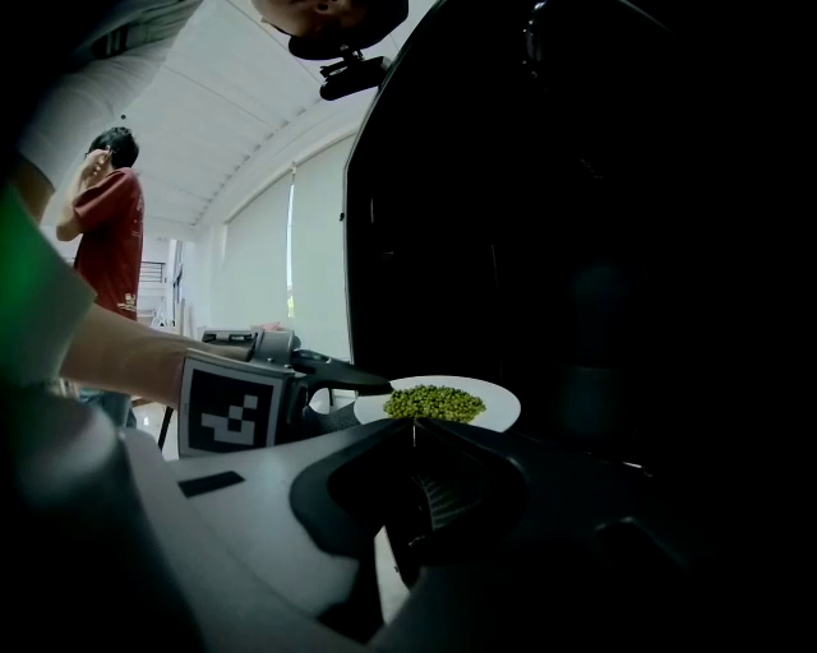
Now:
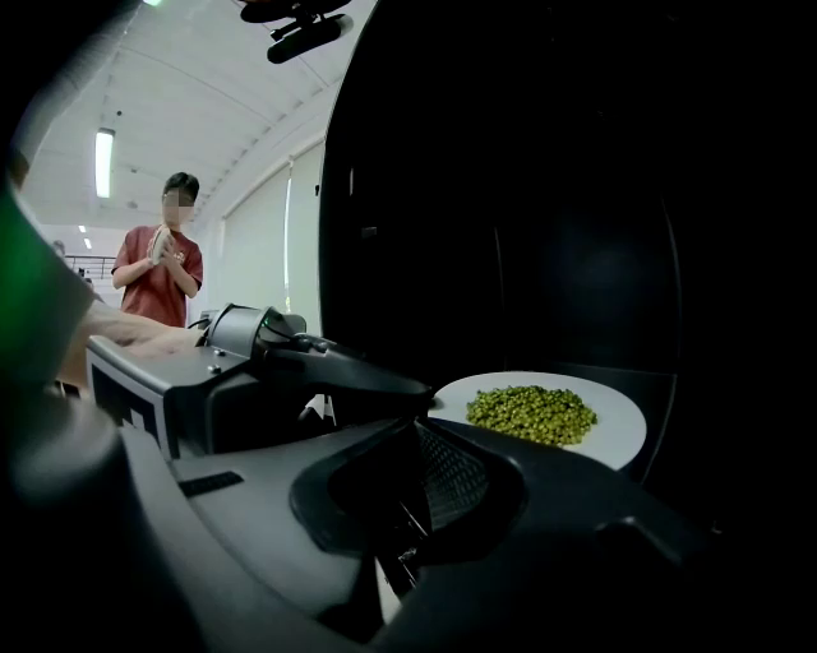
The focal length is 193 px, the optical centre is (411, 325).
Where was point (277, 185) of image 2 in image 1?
[280, 191]
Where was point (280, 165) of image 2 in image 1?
[282, 171]
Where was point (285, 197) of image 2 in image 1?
[287, 203]
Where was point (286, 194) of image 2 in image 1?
[289, 200]
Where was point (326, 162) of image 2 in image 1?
[348, 192]
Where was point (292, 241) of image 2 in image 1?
[296, 246]
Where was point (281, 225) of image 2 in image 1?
[284, 230]
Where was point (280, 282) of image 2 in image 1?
[282, 284]
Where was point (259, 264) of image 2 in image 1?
[262, 268]
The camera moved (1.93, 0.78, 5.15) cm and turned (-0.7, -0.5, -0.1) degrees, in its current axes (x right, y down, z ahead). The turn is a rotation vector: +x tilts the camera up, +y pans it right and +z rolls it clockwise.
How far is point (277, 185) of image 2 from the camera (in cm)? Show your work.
In image 1: (280, 191)
Lens distortion: too large to triangulate
Estimated depth ≈ 149.3 cm
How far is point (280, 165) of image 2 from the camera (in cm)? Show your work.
In image 1: (282, 171)
Lens distortion: too large to triangulate
Estimated depth ≈ 143.6 cm
